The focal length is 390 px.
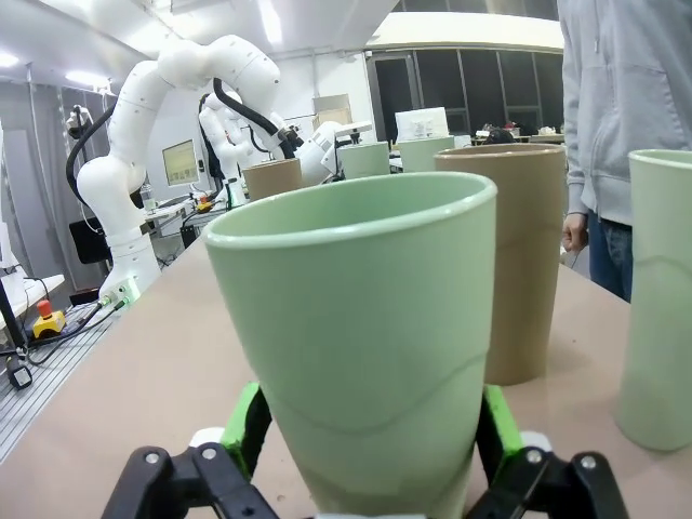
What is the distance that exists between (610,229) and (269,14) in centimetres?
445.8

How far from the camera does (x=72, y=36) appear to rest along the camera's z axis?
2640mm

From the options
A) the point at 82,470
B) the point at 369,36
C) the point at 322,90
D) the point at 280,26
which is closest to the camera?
the point at 82,470

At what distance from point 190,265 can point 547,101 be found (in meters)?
7.009

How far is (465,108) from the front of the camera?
18.732ft

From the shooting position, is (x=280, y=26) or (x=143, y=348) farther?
(x=280, y=26)

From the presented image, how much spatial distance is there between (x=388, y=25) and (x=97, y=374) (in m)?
6.308

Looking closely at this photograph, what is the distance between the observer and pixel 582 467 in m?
0.077

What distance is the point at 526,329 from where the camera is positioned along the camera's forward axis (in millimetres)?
236

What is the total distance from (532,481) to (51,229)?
4915 mm

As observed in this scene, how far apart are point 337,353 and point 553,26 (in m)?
7.678

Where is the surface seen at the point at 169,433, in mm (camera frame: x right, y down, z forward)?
(-137, 125, 261)

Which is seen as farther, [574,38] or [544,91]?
[544,91]

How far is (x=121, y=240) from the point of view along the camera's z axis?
84.6 cm

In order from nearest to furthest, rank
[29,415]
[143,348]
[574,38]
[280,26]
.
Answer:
1. [143,348]
2. [29,415]
3. [574,38]
4. [280,26]

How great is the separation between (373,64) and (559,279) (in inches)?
233.42

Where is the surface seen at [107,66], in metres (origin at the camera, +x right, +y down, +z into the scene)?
(-3.044, -2.623, 3.782)

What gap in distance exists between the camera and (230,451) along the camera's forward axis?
9.4 cm

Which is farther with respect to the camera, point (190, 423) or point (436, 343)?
point (190, 423)

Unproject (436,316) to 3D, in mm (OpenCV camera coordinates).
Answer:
(18, 9, 76)

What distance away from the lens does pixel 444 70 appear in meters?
5.481

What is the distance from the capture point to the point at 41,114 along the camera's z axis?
10.698 ft

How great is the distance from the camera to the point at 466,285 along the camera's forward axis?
0.079 m
